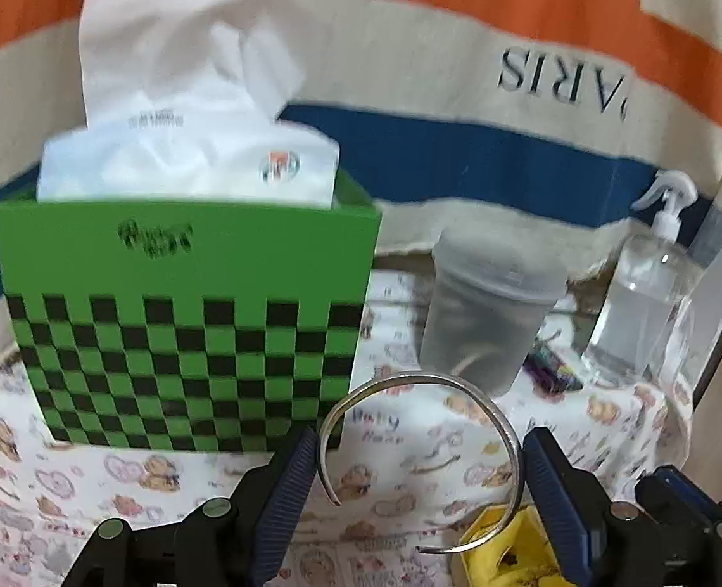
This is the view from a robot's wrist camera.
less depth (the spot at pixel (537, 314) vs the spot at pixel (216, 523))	spot at pixel (216, 523)
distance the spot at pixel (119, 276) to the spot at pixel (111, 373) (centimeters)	5
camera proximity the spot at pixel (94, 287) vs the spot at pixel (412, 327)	spot at pixel (94, 287)
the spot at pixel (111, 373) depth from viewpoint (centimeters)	15
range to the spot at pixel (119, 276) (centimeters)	13
